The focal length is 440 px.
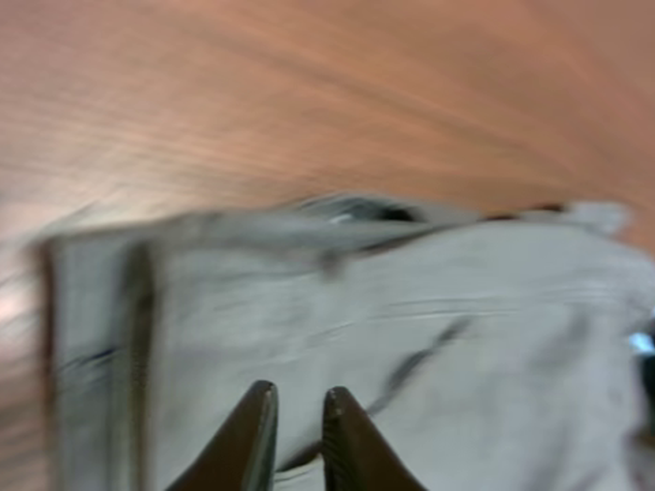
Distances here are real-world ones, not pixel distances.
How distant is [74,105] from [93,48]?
2.6 centimetres

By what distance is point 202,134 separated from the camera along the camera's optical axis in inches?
7.77

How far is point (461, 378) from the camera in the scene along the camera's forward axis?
0.29 metres

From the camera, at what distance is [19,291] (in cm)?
14.4

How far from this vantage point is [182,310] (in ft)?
0.58

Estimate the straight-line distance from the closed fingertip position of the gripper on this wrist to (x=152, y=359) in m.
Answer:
0.10

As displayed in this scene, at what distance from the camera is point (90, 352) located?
0.16 metres

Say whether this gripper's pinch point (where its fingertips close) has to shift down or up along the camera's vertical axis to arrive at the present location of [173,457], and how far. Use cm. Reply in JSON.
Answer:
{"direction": "down", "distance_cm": 4.9}

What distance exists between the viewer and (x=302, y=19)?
246 millimetres

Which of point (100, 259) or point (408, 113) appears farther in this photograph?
point (408, 113)

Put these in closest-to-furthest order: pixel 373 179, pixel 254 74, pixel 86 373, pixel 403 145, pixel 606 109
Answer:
pixel 86 373 < pixel 254 74 < pixel 373 179 < pixel 403 145 < pixel 606 109

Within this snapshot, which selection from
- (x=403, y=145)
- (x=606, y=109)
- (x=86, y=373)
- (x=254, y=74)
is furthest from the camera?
(x=606, y=109)

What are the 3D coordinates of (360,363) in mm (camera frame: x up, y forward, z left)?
(-64, 240, -18)

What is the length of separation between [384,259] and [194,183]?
115mm

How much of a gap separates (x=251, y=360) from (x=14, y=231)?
10.5 centimetres

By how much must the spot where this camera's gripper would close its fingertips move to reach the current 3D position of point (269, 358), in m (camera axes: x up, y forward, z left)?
(-0.017, 0.106, 0.020)

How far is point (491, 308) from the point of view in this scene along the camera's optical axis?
0.32m

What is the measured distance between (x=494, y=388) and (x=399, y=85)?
217 mm

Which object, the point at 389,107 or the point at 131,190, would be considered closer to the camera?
the point at 131,190

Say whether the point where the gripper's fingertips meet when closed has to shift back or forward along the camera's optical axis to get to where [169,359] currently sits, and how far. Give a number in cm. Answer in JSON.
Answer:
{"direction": "forward", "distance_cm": 7.7}

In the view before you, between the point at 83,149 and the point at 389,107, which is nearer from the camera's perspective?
the point at 83,149

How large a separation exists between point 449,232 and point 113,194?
0.668 ft

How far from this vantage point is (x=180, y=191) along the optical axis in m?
0.19

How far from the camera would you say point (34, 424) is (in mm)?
144

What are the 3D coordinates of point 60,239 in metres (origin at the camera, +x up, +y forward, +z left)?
(0.002, 0.155, 0.097)

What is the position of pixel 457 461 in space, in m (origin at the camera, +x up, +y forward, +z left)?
(-0.134, 0.277, -0.080)

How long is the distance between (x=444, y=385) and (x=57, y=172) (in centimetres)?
24.1
